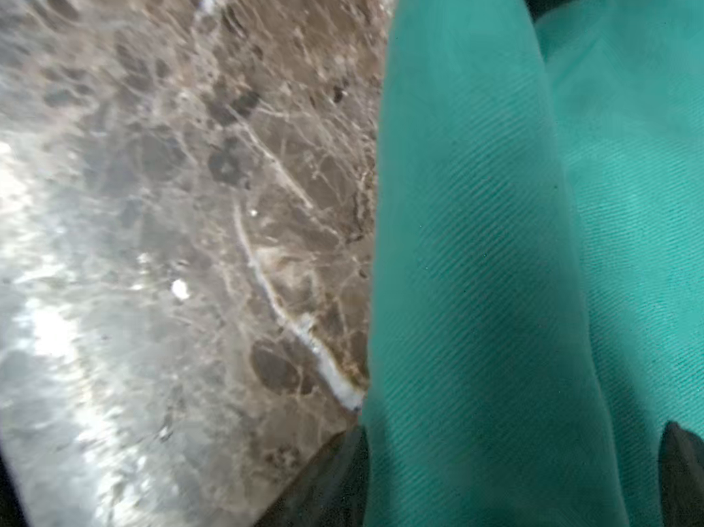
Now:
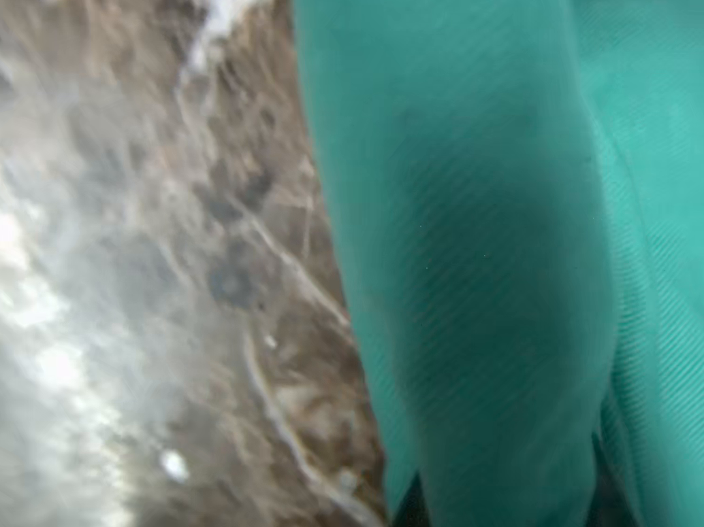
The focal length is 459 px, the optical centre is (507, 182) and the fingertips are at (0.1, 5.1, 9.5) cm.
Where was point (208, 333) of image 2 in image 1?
[207, 200]
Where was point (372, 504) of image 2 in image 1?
[325, 342]
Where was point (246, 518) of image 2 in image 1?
[229, 335]
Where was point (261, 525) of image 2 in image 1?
[240, 342]
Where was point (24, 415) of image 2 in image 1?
[76, 237]
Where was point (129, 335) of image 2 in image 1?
[150, 193]
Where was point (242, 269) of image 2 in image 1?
[234, 157]
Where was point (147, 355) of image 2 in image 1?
[163, 210]
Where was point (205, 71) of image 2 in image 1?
[213, 14]
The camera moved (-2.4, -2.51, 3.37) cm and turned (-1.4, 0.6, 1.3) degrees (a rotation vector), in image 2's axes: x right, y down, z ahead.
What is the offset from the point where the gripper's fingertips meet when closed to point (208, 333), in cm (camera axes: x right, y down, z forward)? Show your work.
Match in image 1: (207, 200)
Lens distortion: small
Corrected for the turn = (207, 200) rotated by (1.4, -0.6, -1.3) degrees = (201, 196)
Parallax in y = 196 - 333 = -137 px
Pixels from centre = 196 - 182 = 14 px
Depth = (focal length * move down - pixels from centre * move ahead) / parallax = (459 * (-2.51) - 14 * 3.37) / (-137) = (-1152.09 - 47.18) / (-137) = -1199.27 / (-137) = 8.8 cm
Right of the camera: about -5.7 cm
Down from the camera: about 2.7 cm
Offset = (right, down, depth) - fingertips = (-5.7, 2.7, 8.8) - (0.1, 5.1, 9.5) = (-5.8, -2.4, -0.7) cm
Is that point where the fingertips would close? no
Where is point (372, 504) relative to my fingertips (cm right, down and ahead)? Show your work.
Match in image 1: (325, 342)
Lens distortion: small
Corrected for the turn = (325, 342) rotated by (1.4, -0.6, -1.3) degrees = (324, 334)
Parallax in y = 334 - 504 = -170 px
Pixels from centre = 334 - 182 = 152 px
Depth = (focal length * move down - pixels from centre * move ahead) / parallax = (459 * (-2.51) - 152 * 3.37) / (-170) = (-1152.09 - 512.24) / (-170) = -1664.33 / (-170) = 9.8 cm
Right of the camera: about -2.9 cm
Down from the camera: about 6.4 cm
Offset = (right, down, depth) - fingertips = (-2.9, 6.4, 9.8) - (0.1, 5.1, 9.5) = (-3.0, 1.3, 0.3) cm
Is that point where the fingertips would close? maybe
